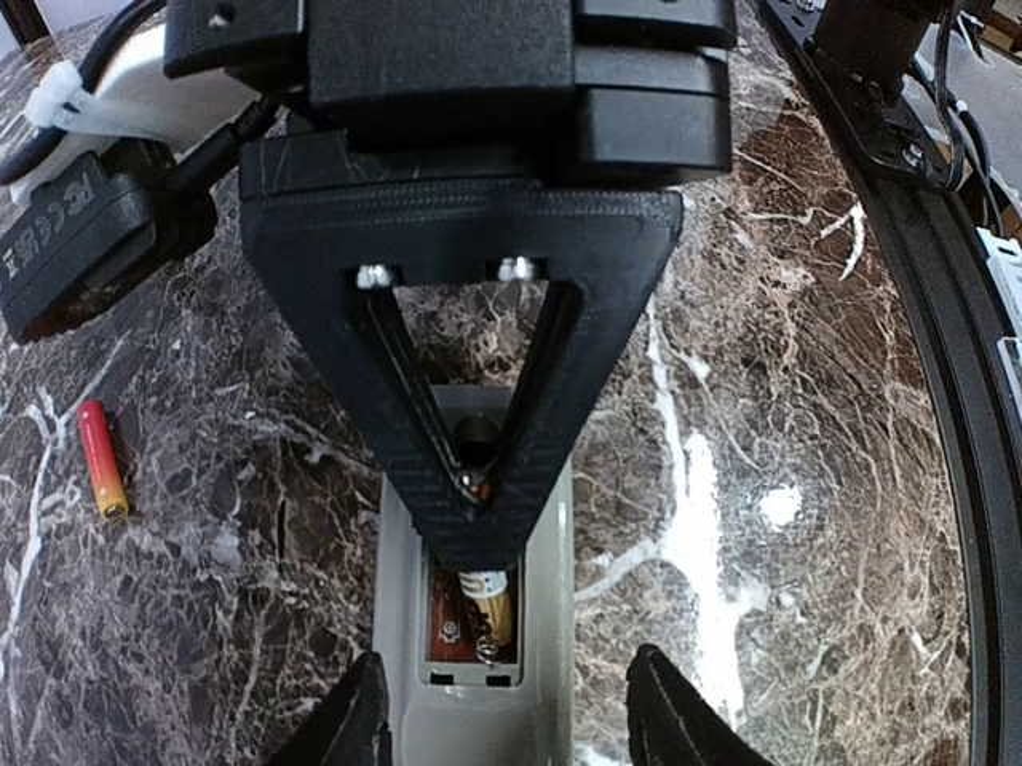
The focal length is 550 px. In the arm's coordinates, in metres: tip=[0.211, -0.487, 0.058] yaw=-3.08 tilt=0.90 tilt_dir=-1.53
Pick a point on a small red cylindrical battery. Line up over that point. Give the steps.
Small red cylindrical battery: at (104, 474)
Where the gripper would land: (508, 671)
Error right in the picture ≈ -0.127 m
Error up in the picture ≈ 0.047 m
Picture right, in the arm's axes = (cos(yaw), sin(yaw)) = (cos(-3.08), sin(-3.08)) = (-0.998, -0.062)
Picture up, in the arm's axes = (-sin(yaw), cos(yaw)) = (0.062, -0.998)
Move = error right × picture right + error up × picture up = -0.127 × (-0.998, -0.062) + 0.047 × (0.062, -0.998) = (0.130, -0.039) m
New position = tip + move = (0.211, -0.487) + (0.130, -0.039) = (0.341, -0.526) m
Length of the move = √(0.130² + (-0.039)²) = 0.136 m
Lined up to begin with (within 0.02 m)? 0.136 ≥ 0.02, so no
